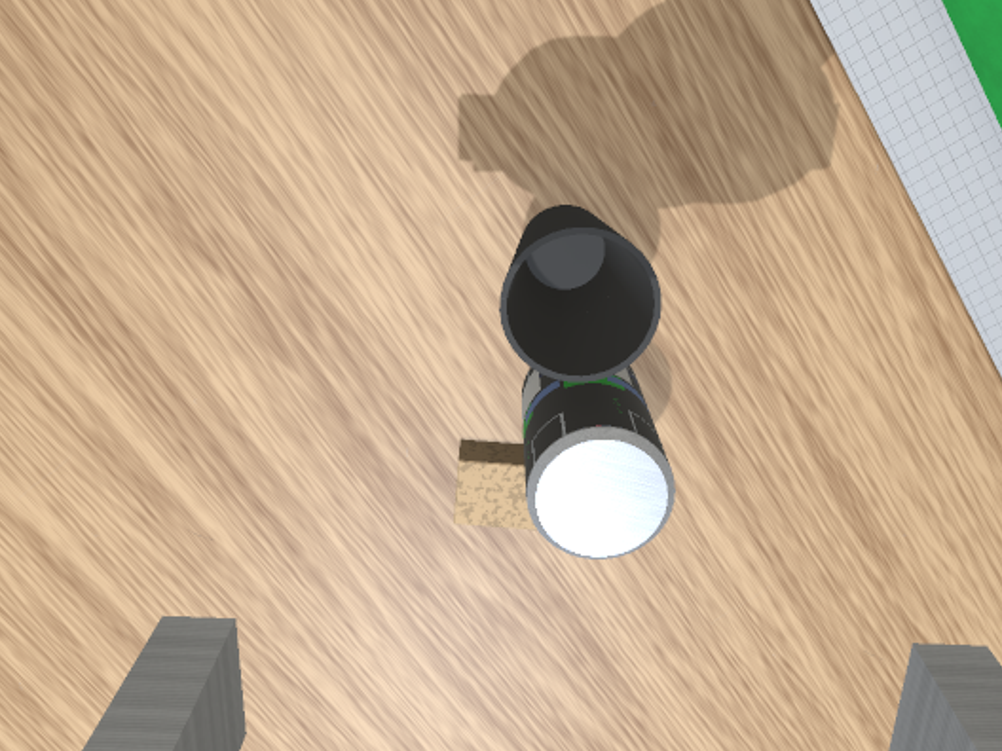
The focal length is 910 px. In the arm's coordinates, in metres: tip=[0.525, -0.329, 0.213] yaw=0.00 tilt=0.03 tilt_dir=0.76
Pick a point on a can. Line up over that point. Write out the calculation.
Can: pixel (594, 465)
Going straight down, the gripper lands at: (525, 249)
Offset right in the image ≈ 0.032 m
Offset up in the image ≈ -0.081 m
Image right, in the arm's axes = (cos(yaw), sin(yaw)) = (cos(0.00), sin(0.00)) = (1.000, 0.000)
Image up, in the arm's axes = (-sin(yaw), cos(yaw)) = (0.000, 1.000)
Move = offset right * image right + offset up * image up = 0.032 * (1.000, 0.000) + (-0.081) * (0.000, 1.000) = (0.032, -0.081) m
New position = tip + move = (0.525, -0.329) + (0.032, -0.081) = (0.557, -0.410) m
Length of the move = sqrt(0.032^2 + (-0.081)^2) = 0.087 m
Lined up before moving (within 0.02 m)? 0.087 >= 0.02, so no
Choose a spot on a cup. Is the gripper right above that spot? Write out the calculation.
Cup: pixel (577, 296)
Going straight down, the gripper lands at: (525, 249)
Offset right in the image ≈ 0.030 m
Offset up in the image ≈ -0.035 m
Image right, in the arm's axes = (cos(yaw), sin(yaw)) = (cos(0.00), sin(0.00)) = (1.000, 0.000)
Image up, in the arm's axes = (-sin(yaw), cos(yaw)) = (0.000, 1.000)
Move = offset right * image right + offset up * image up = 0.030 * (1.000, 0.000) + (-0.035) * (0.000, 1.000) = (0.030, -0.035) m
New position = tip + move = (0.525, -0.329) + (0.030, -0.035) = (0.555, -0.364) m
Length of the move = sqrt(0.030^2 + (-0.035)^2) = 0.046 m
Lined up (within 0.02 m)? 0.046 >= 0.02, so no
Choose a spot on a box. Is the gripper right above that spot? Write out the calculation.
Box: pixel (492, 486)
Going straight down, the gripper lands at: (525, 249)
Offset right in the image ≈ -0.012 m
Offset up in the image ≈ -0.142 m
Image right, in the arm's axes = (cos(yaw), sin(yaw)) = (cos(0.00), sin(0.00)) = (1.000, 0.000)
Image up, in the arm's axes = (-sin(yaw), cos(yaw)) = (0.000, 1.000)
Move = offset right * image right + offset up * image up = -0.012 * (1.000, 0.000) + (-0.142) * (0.000, 1.000) = (-0.012, -0.142) m
New position = tip + move = (0.525, -0.329) + (-0.012, -0.142) = (0.513, -0.471) m
Length of the move = sqrt((-0.012)^2 + (-0.142)^2) = 0.143 m
Lined up (within 0.02 m)? 0.143 >= 0.02, so no
